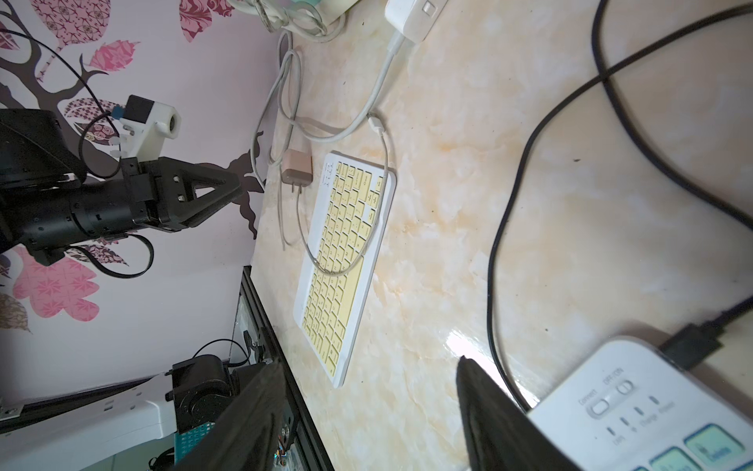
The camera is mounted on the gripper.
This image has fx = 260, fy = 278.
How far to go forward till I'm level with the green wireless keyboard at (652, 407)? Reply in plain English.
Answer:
Still 9 mm.
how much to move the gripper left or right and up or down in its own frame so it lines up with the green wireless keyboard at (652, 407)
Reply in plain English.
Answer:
Shift 125 mm to the right and 30 mm down.
